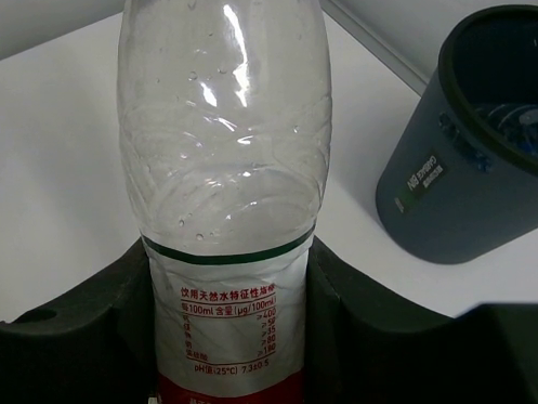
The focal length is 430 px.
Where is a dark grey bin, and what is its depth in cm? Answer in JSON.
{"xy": [460, 194], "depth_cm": 39.2}
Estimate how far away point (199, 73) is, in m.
0.093
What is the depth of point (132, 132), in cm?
9.9
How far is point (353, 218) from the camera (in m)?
0.552
